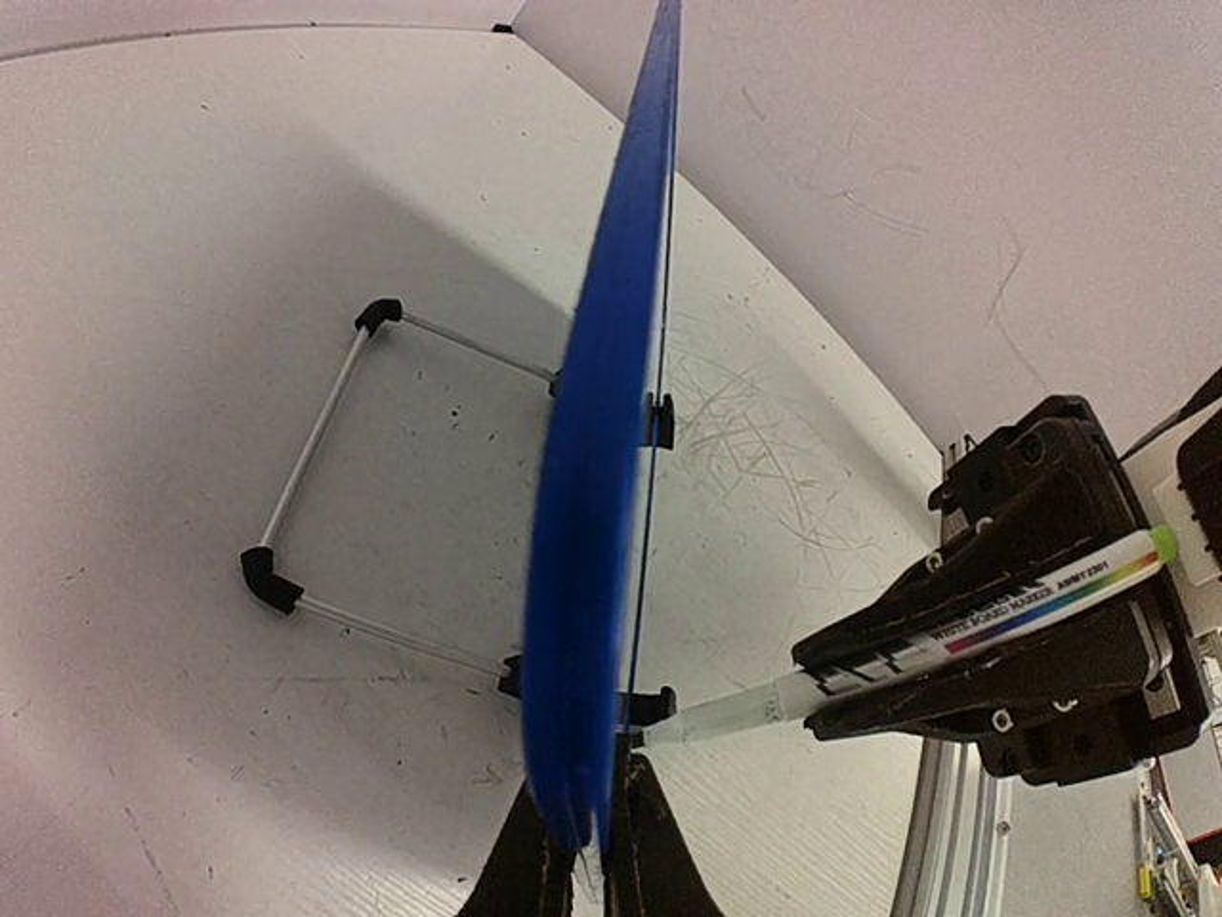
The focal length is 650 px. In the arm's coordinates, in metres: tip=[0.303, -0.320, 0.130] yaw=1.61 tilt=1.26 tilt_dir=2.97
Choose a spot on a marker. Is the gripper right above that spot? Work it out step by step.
Marker: pixel (1041, 602)
Going straight down, the gripper lands at: (374, 840)
Offset right in the picture ≈ 0.077 m
Offset up in the picture ≈ 0.026 m
Picture right, in the arm's axes = (cos(yaw), sin(yaw)) = (cos(1.61), sin(1.61)) = (-0.039, 0.999)
Picture up, in the arm's axes = (-sin(yaw), cos(yaw)) = (-0.999, -0.039)
Move = offset right × picture right + offset up × picture up = 0.077 × (-0.039, 0.999) + 0.026 × (-0.999, -0.039) = (-0.029, 0.076) m
Target = tip + move = (0.303, -0.320) + (-0.029, 0.076) = (0.274, -0.244) m
Length of the move = √((-0.029)² + 0.076²) = 0.081 m
Lined up (within 0.02 m)? 0.081 ≥ 0.02, so no
